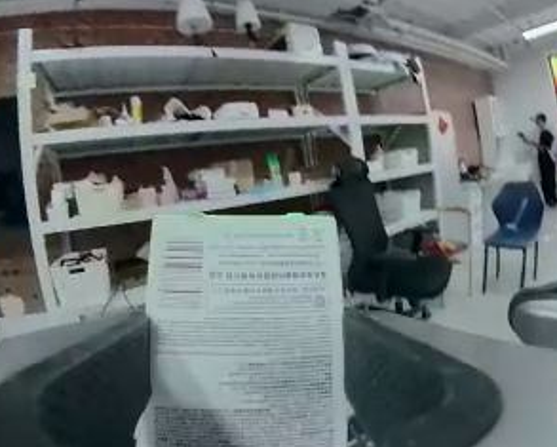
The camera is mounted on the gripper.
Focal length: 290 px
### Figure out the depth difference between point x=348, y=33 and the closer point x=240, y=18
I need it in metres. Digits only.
1.08

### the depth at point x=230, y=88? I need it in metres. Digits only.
2.02

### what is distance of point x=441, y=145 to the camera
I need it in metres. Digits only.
2.49

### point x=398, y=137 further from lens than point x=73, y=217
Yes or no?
Yes.

